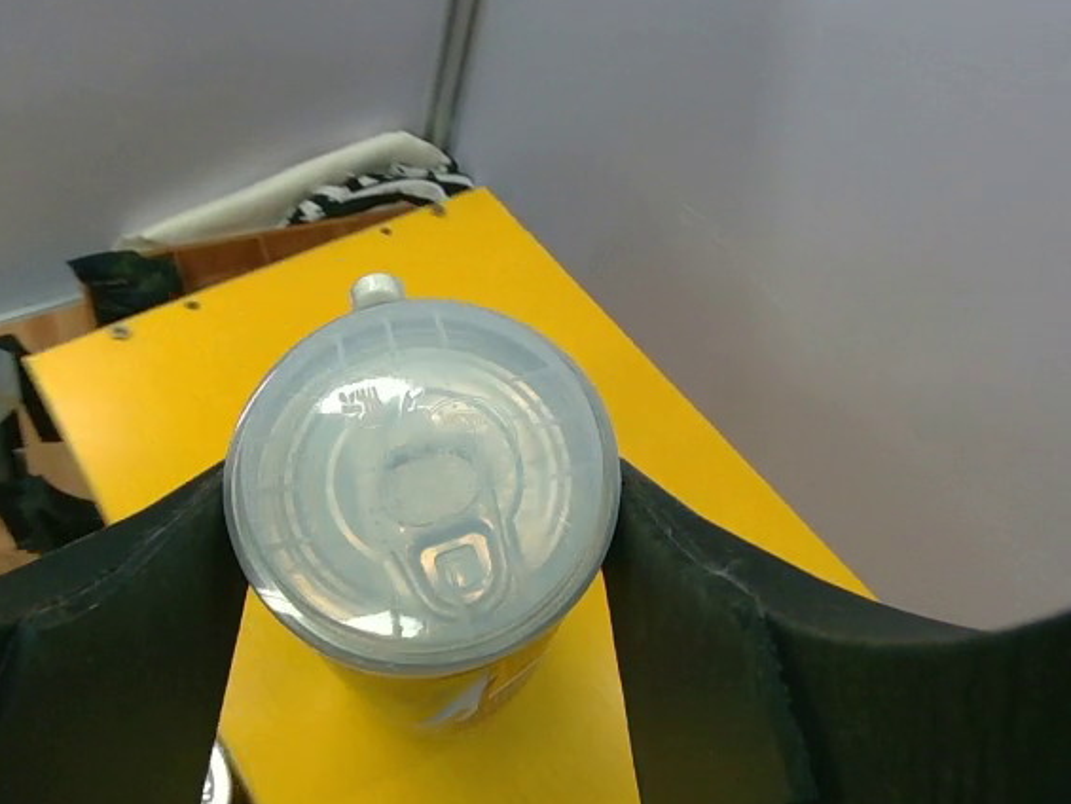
What's the depth to the tall can? Roughly is fine. -> The camera is 114 mm from the tall can.
How much jaw opening does the tall can require? Roughly is fine. -> 61 mm wide.
